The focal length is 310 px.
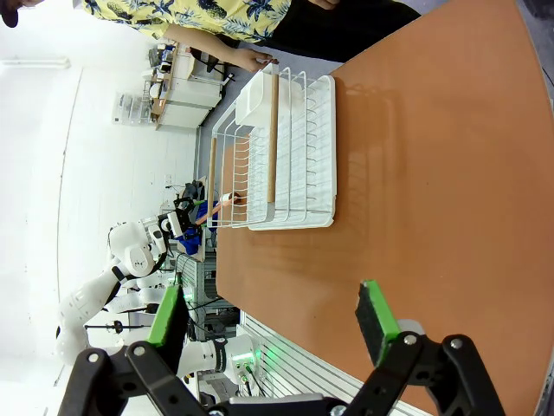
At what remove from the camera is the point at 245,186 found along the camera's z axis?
3.507ft

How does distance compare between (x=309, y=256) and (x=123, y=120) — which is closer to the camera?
(x=309, y=256)

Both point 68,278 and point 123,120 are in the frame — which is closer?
point 68,278

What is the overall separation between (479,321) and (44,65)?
4.685 metres

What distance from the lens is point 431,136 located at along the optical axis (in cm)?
41.1

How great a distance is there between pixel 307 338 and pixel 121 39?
3.895m

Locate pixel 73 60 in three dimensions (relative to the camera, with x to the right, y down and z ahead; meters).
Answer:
(-2.671, -2.008, 3.121)

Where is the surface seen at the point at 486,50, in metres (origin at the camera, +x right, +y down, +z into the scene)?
(0.279, -0.217, 0.310)

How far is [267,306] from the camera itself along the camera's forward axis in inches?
36.13

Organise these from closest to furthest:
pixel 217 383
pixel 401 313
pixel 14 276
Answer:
pixel 401 313, pixel 217 383, pixel 14 276

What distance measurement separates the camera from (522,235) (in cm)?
27.9

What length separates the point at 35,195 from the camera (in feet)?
9.754

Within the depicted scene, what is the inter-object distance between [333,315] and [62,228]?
3.708 metres

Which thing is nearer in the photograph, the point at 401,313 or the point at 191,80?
the point at 401,313

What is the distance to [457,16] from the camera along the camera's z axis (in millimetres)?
344

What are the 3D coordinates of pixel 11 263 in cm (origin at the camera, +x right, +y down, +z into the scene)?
(-319.7, 58.7, 275.6)

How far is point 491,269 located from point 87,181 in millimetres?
4008

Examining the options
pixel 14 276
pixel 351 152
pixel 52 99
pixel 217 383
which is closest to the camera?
pixel 351 152

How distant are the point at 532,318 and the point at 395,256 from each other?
24.4 cm

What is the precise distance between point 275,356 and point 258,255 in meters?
0.337

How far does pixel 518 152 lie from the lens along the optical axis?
0.936ft

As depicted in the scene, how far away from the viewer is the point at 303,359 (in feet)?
2.720

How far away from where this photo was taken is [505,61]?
28.5 centimetres
